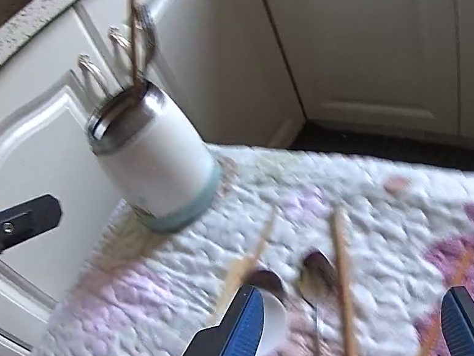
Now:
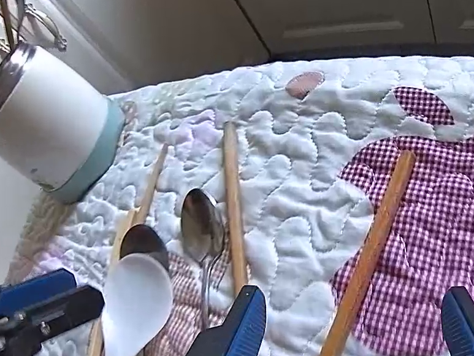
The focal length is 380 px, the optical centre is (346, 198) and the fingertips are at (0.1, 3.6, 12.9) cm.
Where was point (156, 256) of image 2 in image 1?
[276, 295]
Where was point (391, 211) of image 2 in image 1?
[458, 283]
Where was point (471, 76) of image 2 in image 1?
out of view
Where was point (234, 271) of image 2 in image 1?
[344, 313]
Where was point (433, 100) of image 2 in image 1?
out of view
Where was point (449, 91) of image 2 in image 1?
out of view
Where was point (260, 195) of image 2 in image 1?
[363, 261]
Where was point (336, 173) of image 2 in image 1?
[419, 254]
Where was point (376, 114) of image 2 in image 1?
[449, 218]
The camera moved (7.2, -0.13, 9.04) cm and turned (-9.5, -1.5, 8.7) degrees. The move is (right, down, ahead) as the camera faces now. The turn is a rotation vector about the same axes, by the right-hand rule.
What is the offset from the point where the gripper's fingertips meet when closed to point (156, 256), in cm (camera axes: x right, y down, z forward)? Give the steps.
Match in image 1: (276, 295)
Lens distortion: too large to triangulate
Estimated depth ≈ 19.9 cm
Right of the camera ≈ -11.0 cm
Down from the camera ≈ 3.3 cm
Offset = (right, down, depth) − fingertips = (-11.0, 3.3, 19.9) − (0.1, 3.6, 12.9) = (-11.1, -0.3, 7.0) cm
If I closed now, would that point be between the fingertips? no
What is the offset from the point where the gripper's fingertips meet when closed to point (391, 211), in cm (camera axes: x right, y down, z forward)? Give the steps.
Match in image 1: (458, 283)
Lens distortion: too large to triangulate
Estimated depth ≈ 17.4 cm
Right of the camera = (x − centre x) × depth / focal length = (391 − 346) × 17.4 / 380 = 2.1 cm
Down from the camera = (y − centre y) × depth / focal length = (211 − 198) × 17.4 / 380 = 0.6 cm
Offset = (right, down, depth) − fingertips = (2.1, 0.6, 17.4) − (0.1, 3.6, 12.9) = (2.0, -3.0, 4.5) cm
If I closed now, would that point be between the fingertips? no
